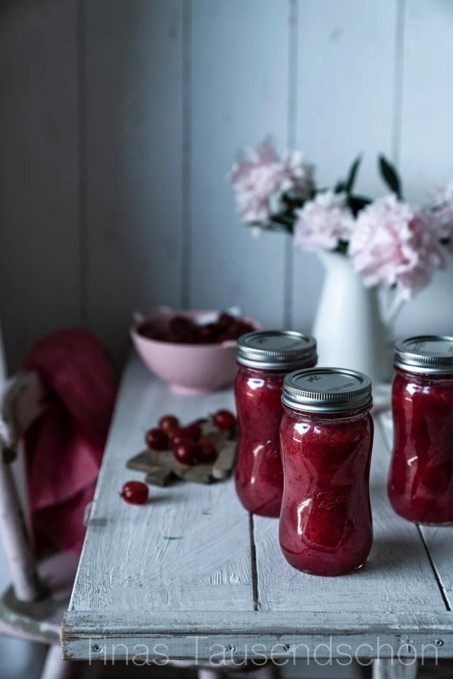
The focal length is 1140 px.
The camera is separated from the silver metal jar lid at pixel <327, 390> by 3 ft.
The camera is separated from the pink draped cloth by 4 ft.
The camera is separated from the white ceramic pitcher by 4 ft.
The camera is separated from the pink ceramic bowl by 4 ft.
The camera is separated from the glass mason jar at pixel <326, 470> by 3 ft.
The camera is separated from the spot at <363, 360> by 4 ft.
